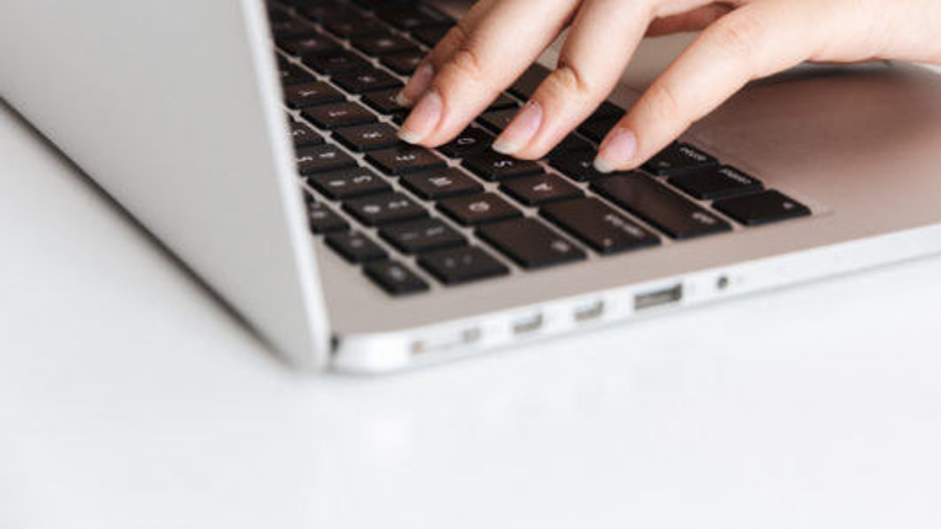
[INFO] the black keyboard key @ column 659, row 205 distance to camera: 56.6 cm.
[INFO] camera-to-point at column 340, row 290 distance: 51.5 cm.
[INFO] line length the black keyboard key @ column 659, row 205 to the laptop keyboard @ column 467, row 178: 4.8 cm.
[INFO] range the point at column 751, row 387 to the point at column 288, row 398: 9.9 cm.
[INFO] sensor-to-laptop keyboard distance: 57.5 cm.
